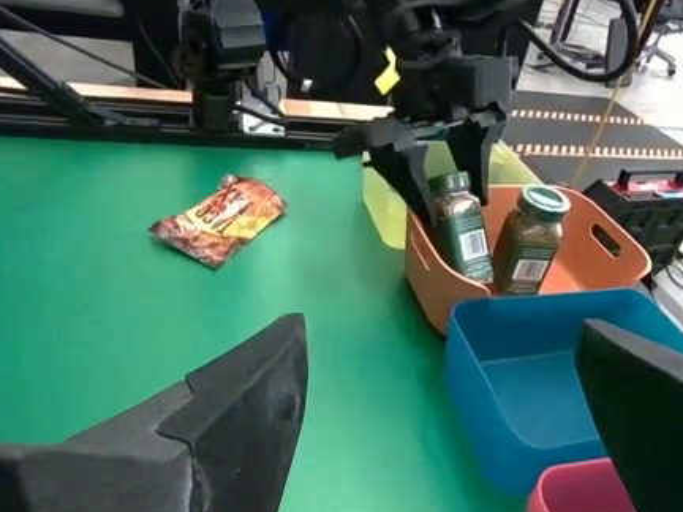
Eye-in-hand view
<question>Let me know the depth of point [220, 21].</question>
<answer>About 55.5 cm.</answer>
<question>Is it point [410, 416] or point [642, 348] that's closer to the camera?</question>
<answer>Point [642, 348].</answer>
<question>From where this photo was taken, how far away is point [653, 452]?</question>
<answer>About 7.4 cm.</answer>
<question>Could you estimate how far point [644, 163] is from the camera?</question>
<answer>About 306.0 cm.</answer>
